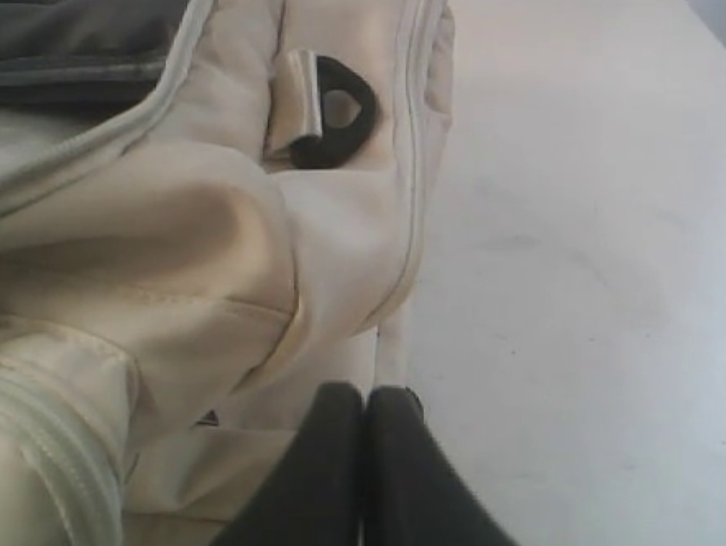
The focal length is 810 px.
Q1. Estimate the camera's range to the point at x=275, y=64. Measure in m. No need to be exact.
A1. Looks like 0.28 meters.

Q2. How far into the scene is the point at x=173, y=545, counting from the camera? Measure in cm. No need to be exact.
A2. 28 centimeters or so.

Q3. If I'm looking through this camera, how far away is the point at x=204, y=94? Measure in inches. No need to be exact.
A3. 10 inches from the camera.

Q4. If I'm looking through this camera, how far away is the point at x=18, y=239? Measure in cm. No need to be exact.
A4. It's 19 centimeters away.

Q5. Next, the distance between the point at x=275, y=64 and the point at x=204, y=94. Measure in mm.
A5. Straight line: 42 millimeters.

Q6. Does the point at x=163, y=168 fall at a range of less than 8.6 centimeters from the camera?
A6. no

